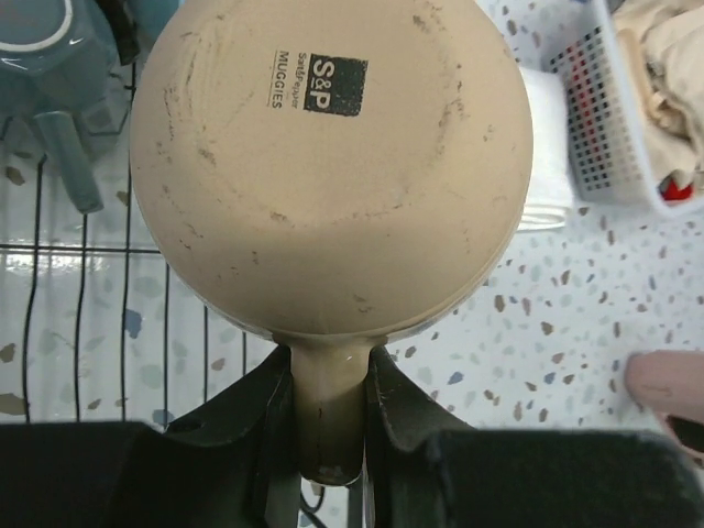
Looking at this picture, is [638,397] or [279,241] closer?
[279,241]

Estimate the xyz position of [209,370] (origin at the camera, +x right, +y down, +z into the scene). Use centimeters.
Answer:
(-11.6, 7.9, 33.1)

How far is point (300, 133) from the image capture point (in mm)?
89

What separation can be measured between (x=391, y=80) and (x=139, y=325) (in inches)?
11.37

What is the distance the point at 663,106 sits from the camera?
0.449 meters

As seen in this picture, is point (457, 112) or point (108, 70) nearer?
point (457, 112)

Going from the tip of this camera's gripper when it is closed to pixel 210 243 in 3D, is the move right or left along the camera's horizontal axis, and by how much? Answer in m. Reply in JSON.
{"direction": "left", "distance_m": 0.023}

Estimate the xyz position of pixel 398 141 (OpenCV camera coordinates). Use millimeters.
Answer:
(8, -26, 89)

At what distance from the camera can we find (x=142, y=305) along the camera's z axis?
0.313 meters

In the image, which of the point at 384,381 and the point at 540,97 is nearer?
the point at 384,381

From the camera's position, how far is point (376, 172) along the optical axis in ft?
0.291

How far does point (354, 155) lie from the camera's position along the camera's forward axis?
8.9cm

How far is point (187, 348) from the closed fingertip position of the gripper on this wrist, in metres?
0.218

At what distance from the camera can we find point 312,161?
0.089 meters

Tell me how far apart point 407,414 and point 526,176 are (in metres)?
0.060

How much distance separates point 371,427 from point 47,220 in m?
0.302

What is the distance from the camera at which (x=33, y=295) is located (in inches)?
11.19

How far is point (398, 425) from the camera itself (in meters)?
0.072

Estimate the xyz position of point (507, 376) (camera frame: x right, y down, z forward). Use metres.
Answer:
(0.161, 0.118, 0.462)

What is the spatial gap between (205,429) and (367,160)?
5.9cm

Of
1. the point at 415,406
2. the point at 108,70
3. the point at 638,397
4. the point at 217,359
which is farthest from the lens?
the point at 638,397

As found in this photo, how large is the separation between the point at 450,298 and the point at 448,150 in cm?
3.2

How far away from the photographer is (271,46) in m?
0.091

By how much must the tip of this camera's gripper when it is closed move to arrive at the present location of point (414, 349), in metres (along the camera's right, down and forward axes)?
(0.061, 0.054, 0.264)

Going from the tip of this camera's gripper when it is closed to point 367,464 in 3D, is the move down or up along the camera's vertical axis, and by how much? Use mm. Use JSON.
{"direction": "down", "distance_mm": 24}

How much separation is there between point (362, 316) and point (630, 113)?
452 millimetres

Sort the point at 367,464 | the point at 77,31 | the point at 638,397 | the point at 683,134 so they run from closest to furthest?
the point at 367,464 < the point at 77,31 < the point at 683,134 < the point at 638,397
